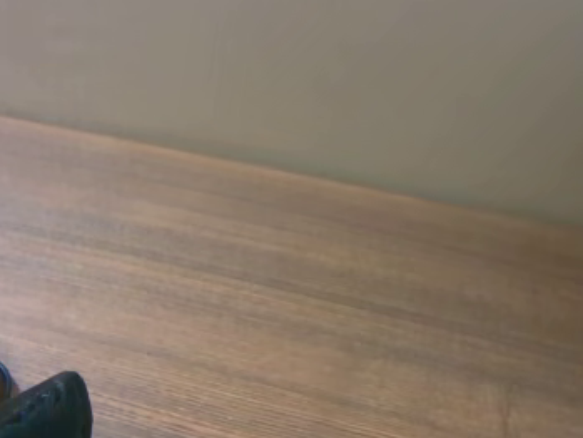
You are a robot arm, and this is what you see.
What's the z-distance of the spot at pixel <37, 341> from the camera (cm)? 37.3
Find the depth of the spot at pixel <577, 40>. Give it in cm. 51.8
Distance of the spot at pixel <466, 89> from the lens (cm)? 57.0
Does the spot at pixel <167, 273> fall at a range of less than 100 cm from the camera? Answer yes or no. yes
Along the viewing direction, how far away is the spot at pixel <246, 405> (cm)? 33.7
